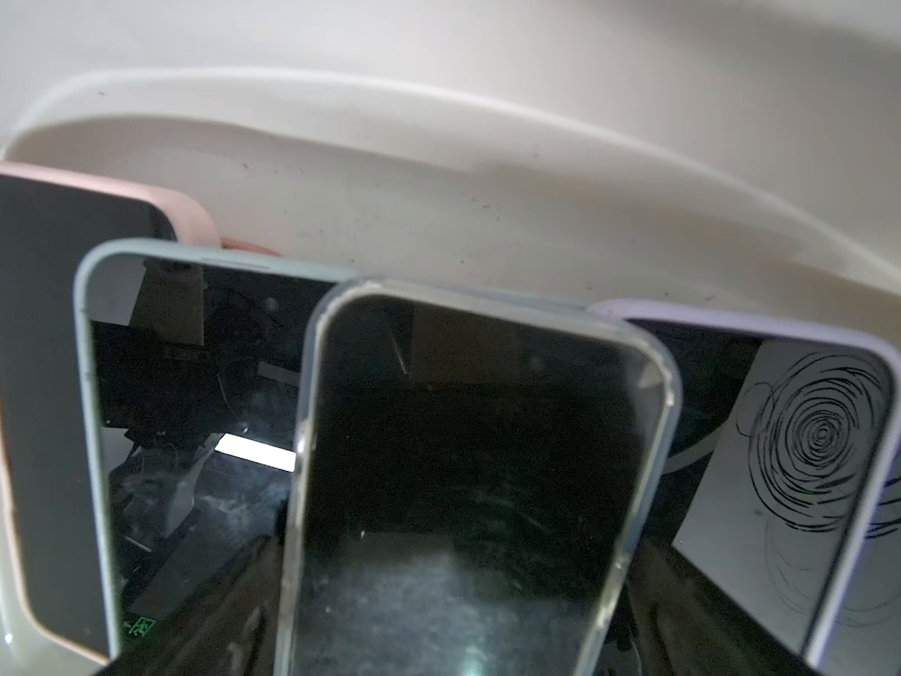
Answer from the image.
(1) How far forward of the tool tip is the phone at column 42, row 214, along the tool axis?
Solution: About 3.7 centimeters
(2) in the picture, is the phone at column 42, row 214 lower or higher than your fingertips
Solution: Higher
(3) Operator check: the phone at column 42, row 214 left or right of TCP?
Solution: Left
